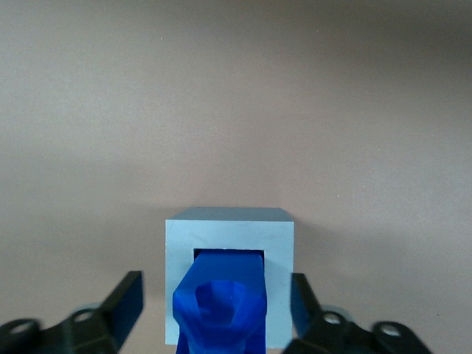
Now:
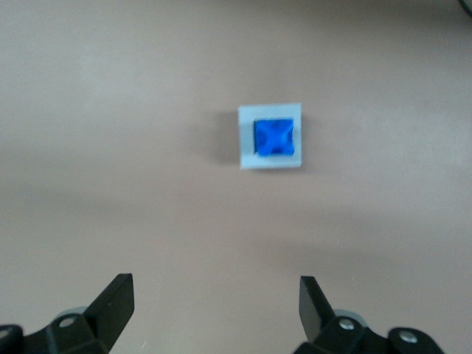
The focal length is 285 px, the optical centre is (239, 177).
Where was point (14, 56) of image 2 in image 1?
out of view
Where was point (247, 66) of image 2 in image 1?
[206, 133]
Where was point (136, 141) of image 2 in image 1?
[6, 249]
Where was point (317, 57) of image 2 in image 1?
[329, 124]
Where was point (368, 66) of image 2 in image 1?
[419, 142]
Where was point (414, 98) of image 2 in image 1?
out of view
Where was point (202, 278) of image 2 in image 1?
out of view
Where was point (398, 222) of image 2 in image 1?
out of view
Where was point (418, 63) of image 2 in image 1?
out of view
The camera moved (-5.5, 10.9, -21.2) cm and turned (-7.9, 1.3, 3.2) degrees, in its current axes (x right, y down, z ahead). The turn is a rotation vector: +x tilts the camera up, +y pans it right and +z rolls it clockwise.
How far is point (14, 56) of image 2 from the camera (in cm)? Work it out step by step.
Match in image 1: out of view, so can't triangulate
Depth ≈ 47.3 cm
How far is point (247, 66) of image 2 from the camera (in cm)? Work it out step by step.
Match in image 1: (206, 133)
Lens distortion: small
Corrected for the turn = (206, 133) rotated by (7.9, -1.3, -3.2) degrees = (195, 94)
Disparity in x = 195 - 247 = -52 px
Pixels from centre = 195 - 239 = -44 px
Depth = (focal length · move right - pixels from centre · move ahead) / disparity = (285 · (-5.5) - (-44) · (-21.2)) / (-52) = (-1567.5 - 932.8) / (-52) = -2500.3 / (-52) = 48.1 cm
